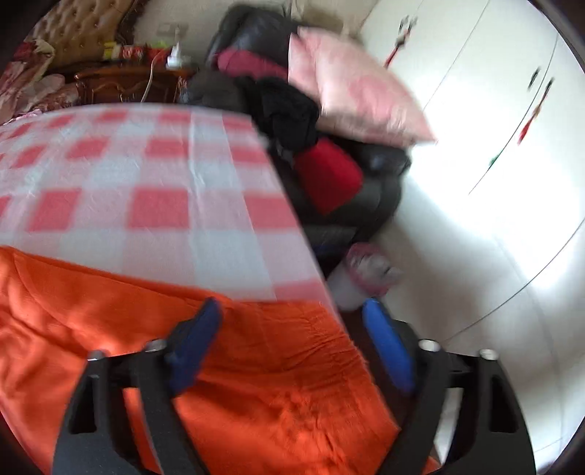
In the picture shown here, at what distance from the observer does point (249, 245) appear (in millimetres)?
195

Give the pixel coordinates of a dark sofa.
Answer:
[365,182]

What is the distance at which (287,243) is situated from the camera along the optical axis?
21.7 centimetres

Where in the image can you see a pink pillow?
(358, 98)

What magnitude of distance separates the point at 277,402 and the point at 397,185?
0.942 meters

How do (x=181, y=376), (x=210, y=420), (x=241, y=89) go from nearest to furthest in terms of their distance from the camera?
1. (x=181, y=376)
2. (x=210, y=420)
3. (x=241, y=89)

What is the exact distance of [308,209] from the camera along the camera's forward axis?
688 millimetres

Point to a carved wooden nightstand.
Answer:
[128,84]

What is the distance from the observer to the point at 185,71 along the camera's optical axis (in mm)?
666

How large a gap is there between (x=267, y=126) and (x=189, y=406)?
0.658m

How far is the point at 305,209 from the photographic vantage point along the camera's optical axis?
0.685 metres

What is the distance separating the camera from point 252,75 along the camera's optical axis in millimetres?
666

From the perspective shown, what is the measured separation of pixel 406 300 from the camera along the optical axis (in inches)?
35.66

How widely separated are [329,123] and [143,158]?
618mm

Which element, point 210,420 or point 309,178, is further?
point 309,178

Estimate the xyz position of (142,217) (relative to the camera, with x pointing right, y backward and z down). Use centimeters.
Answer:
(-13.1, -16.2, -2.3)

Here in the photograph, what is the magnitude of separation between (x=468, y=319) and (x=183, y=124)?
103.6 centimetres

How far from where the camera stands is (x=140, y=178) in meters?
0.187

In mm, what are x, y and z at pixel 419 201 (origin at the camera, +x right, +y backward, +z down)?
(536, -848, -181)

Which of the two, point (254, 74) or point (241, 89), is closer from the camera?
point (241, 89)
